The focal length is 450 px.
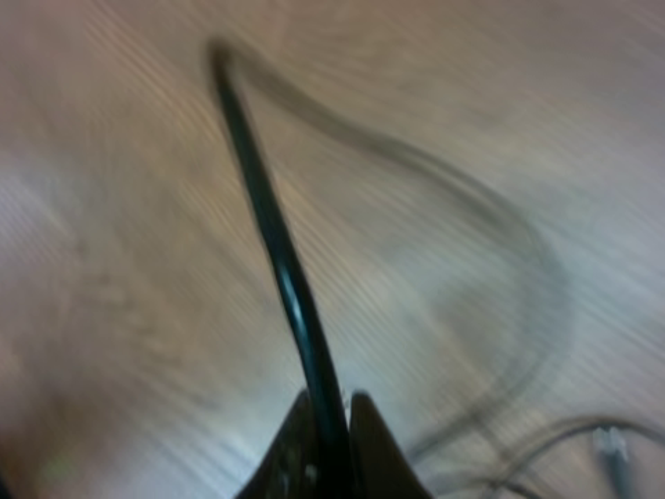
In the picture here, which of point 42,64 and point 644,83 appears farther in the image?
point 42,64

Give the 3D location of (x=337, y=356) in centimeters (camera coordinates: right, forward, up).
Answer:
(0.4, 31.3, -7.5)

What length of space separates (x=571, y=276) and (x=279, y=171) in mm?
209

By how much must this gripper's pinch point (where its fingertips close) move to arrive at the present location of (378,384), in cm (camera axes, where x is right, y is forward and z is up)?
(2.9, 20.8, -5.7)

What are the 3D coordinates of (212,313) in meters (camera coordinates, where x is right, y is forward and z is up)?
(-0.091, 0.345, -0.049)

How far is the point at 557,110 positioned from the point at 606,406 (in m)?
0.183

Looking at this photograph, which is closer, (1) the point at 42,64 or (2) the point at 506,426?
(2) the point at 506,426

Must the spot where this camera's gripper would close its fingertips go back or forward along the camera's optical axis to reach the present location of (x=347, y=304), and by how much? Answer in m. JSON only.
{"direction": "forward", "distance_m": 0.218}

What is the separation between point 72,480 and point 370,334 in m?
0.289

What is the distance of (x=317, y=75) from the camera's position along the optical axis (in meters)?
0.326

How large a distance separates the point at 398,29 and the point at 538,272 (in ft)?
0.621

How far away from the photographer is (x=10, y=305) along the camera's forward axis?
1.346 feet

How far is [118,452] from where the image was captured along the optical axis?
0.367 metres

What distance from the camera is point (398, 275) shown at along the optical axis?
302 millimetres

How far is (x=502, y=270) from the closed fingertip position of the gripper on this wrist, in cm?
21.6

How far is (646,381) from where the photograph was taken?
255 millimetres

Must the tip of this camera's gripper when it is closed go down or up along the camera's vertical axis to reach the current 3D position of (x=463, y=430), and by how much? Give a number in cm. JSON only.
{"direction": "down", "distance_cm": 8.2}

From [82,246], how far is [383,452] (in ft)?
1.282

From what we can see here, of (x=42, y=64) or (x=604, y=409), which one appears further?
(x=42, y=64)

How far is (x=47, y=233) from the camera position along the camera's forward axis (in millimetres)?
399

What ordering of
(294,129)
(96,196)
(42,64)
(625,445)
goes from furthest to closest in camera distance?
(42,64) > (96,196) > (294,129) > (625,445)

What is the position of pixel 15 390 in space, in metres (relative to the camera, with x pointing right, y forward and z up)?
(-0.281, 0.404, -0.125)

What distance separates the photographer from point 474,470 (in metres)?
0.282

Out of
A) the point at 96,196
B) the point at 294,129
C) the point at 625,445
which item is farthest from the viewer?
the point at 96,196

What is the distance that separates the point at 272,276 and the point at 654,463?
26.5 cm

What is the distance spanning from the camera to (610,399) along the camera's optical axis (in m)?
0.261

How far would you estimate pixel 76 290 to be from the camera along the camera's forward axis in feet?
1.268
